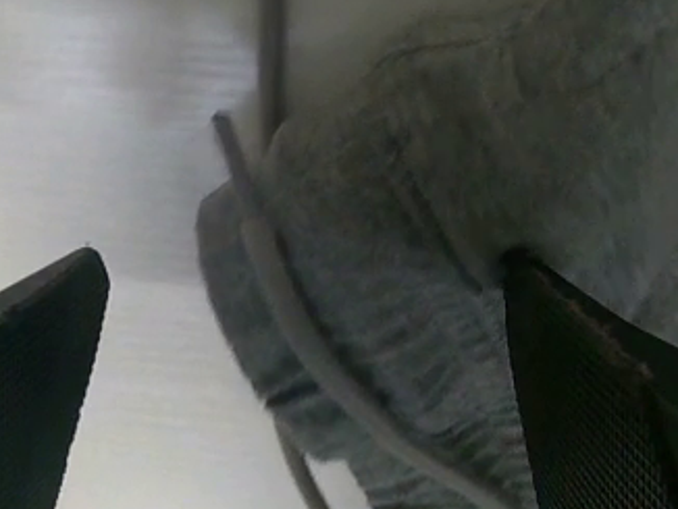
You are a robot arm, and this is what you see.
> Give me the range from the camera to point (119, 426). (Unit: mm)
230
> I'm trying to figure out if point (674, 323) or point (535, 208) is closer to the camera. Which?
point (535, 208)
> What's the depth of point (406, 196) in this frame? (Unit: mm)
148
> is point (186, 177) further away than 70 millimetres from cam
Yes.
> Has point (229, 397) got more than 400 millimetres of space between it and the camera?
No.
